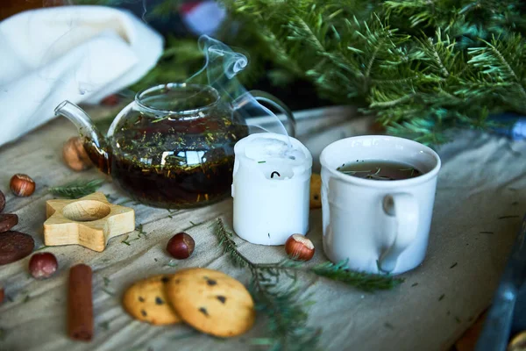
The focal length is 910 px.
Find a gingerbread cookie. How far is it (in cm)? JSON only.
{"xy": [211, 302], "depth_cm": 58.8}
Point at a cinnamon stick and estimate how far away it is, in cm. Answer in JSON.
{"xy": [80, 304], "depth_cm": 60.7}
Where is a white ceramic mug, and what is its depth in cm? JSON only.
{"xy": [378, 205], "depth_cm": 62.3}
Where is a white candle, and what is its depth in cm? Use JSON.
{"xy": [271, 188], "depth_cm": 66.7}
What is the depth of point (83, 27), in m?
0.900
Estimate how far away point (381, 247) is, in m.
0.634
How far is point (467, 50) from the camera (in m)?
0.770
